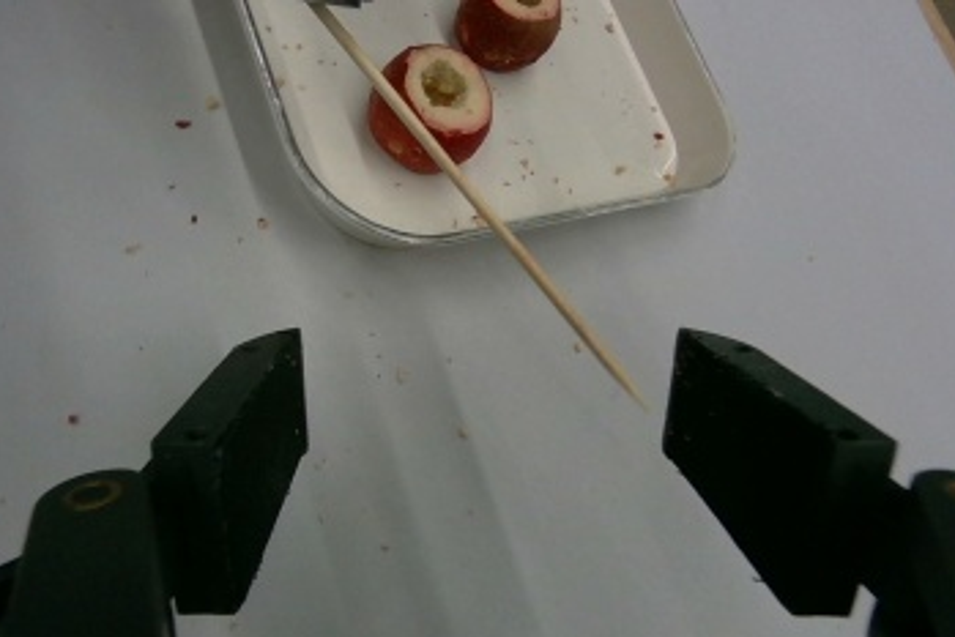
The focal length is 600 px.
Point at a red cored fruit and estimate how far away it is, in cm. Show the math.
Position in the image: (504, 28)
Edge pixels: (455, 35), (556, 35)
Apparent size = 556 - 455 = 101 px
Actual size: about 2.9 cm
Distance = focal length * actual size / apparent size = 600 * 2.9 / 101 = 17.2 cm
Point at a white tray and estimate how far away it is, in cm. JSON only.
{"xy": [611, 140], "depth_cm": 19.3}
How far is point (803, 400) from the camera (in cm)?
7.2
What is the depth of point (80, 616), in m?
0.046
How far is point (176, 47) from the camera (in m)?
0.144
